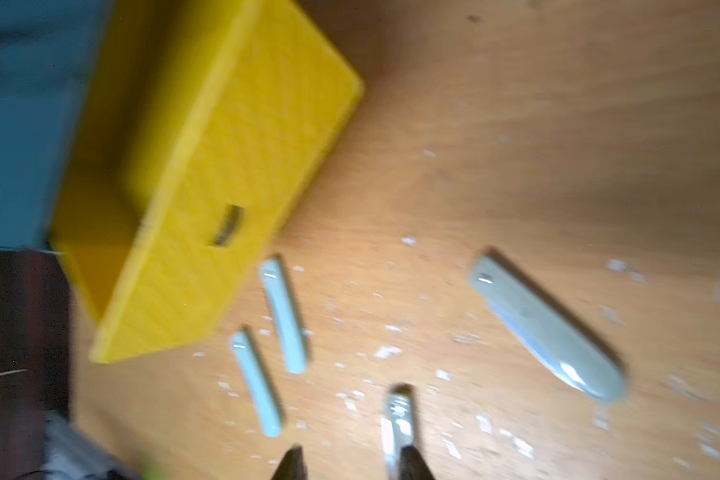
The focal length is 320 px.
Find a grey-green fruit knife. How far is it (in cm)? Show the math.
Pixel: (547, 331)
Endpoints: (530, 351), (561, 315)
Size in the image = √((561 − 530)² + (351 − 315)²) = 48 px
True size ≈ 2.6 cm
Depth = focal length × true size / size in the image = 320 × 2.6 / 48 = 17.3 cm
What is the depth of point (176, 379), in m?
0.387
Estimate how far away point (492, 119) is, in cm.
20.1
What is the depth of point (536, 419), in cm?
19.5
